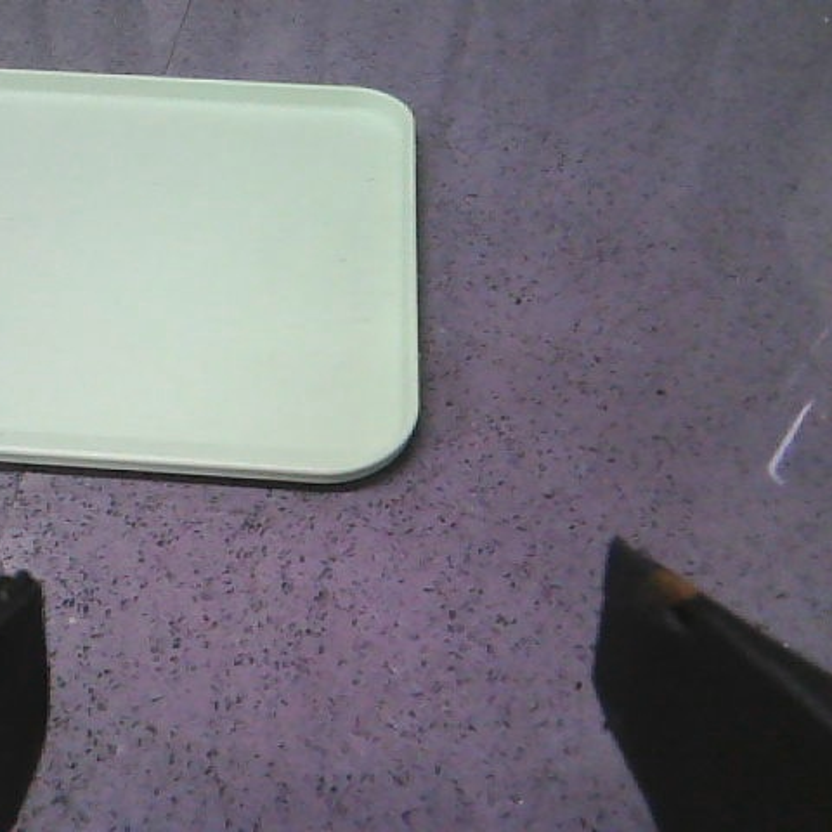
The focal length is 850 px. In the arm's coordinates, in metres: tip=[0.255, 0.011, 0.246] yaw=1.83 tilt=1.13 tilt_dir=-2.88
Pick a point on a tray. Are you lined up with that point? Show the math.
Tray: pixel (14, 267)
Spot straight below the gripper: below the picture
Error right in the picture ≈ -0.132 m
Error up in the picture ≈ 0.246 m
Picture right, in the arm's axes = (cos(yaw), sin(yaw)) = (cos(1.83), sin(1.83)) = (-0.256, 0.967)
Picture up, in the arm's axes = (-sin(yaw), cos(yaw)) = (-0.967, -0.256)
Move = error right × picture right + error up × picture up = -0.132 × (-0.256, 0.967) + 0.246 × (-0.967, -0.256) = (-0.204, -0.191) m
Target = tip + move = (0.255, 0.011) + (-0.204, -0.191) = (0.051, -0.180) m
Distance to move = √((-0.204)² + (-0.191)²) = 0.279 m
Lined up (within 0.02 m)? 0.279 ≥ 0.02, so no
